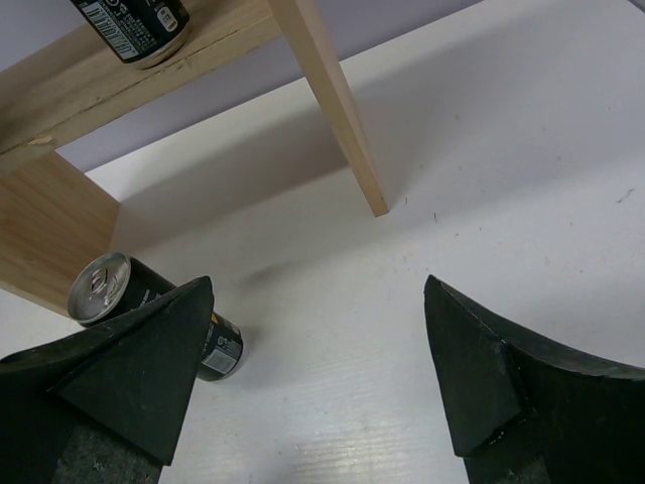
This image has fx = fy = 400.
### How far away does the spot at pixel <218, 453> sit from the point where this was shot?
0.327 metres

### quick q: the spot at pixel <168, 154> farther from cam than the spot at pixel <485, 201>? Reply YES or NO.
YES

### Estimate the distance from the camera to the spot at pixel <492, 300>.
0.309 metres

### Find the distance between the spot at pixel <218, 453> and the spot at pixel <485, 201>.
0.318 metres

